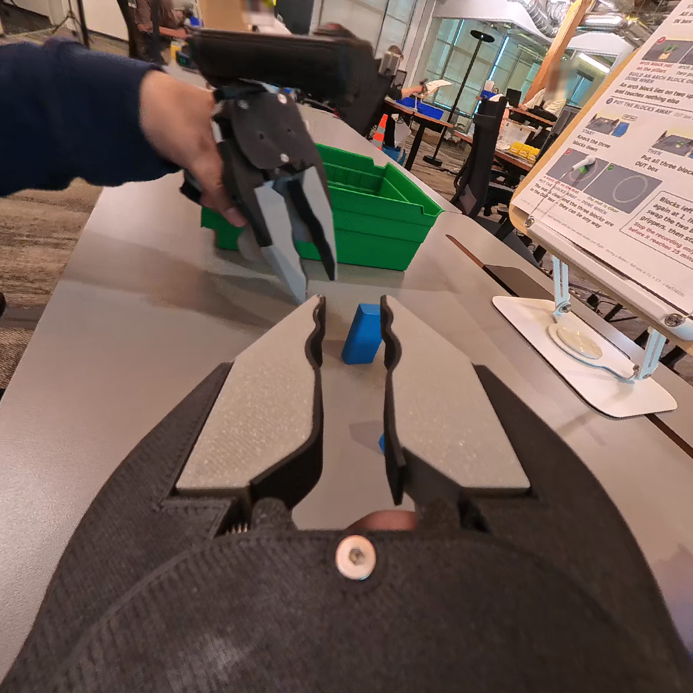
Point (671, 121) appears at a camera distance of 0.31 metres.
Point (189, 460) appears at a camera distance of 0.07 metres.
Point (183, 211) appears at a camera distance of 0.45 metres.
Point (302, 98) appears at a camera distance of 2.30 metres.
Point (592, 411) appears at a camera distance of 0.36 metres.
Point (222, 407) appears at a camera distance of 0.08 metres.
